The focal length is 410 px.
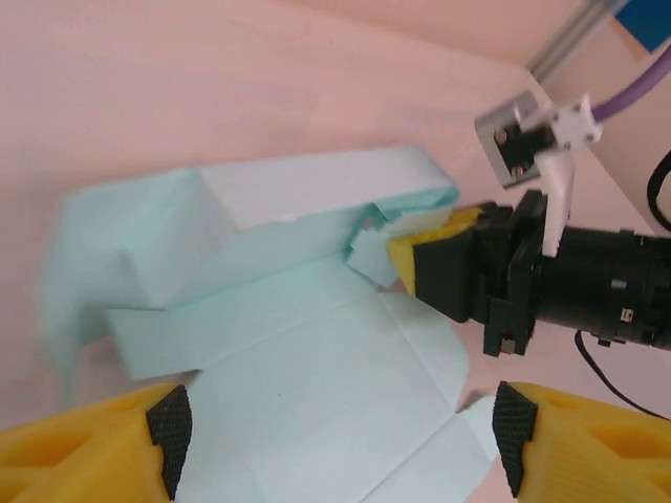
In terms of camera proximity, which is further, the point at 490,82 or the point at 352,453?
the point at 490,82

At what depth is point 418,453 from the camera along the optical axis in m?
0.256

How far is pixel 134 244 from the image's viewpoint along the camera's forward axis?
177 mm

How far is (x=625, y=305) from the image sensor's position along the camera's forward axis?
0.200 meters

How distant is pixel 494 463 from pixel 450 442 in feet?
0.118

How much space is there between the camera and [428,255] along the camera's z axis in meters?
0.249

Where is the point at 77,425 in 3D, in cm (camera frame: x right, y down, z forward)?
(-4.6, 3.1, 7.2)

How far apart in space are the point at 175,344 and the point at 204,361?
0.019m

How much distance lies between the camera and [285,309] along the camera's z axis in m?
0.273

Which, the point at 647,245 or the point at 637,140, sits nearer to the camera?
the point at 647,245

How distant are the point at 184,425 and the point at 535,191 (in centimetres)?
25.0

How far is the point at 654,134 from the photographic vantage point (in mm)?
623

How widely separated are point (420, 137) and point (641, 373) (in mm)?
324

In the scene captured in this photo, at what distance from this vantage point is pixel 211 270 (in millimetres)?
231

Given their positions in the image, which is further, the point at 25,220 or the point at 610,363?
the point at 610,363

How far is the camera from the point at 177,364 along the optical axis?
0.742 ft

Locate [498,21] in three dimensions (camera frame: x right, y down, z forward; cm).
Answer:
(25.6, -36.2, 64.4)
